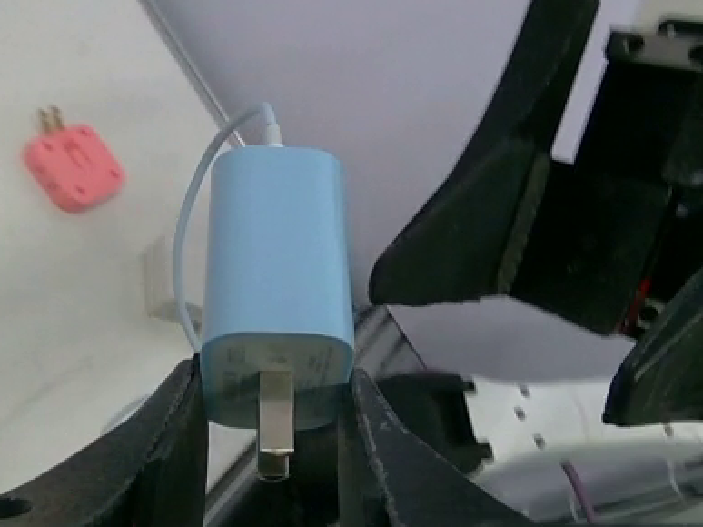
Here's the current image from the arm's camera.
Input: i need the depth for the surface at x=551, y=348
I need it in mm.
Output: 746 millimeters
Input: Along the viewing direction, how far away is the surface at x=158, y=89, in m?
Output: 0.644 meters
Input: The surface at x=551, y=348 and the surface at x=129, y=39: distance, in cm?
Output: 51.3 centimeters
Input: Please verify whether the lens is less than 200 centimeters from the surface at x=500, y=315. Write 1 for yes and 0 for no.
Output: 1
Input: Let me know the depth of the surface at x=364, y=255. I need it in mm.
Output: 783 millimeters
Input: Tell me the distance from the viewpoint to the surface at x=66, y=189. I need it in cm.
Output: 47.1 centimeters
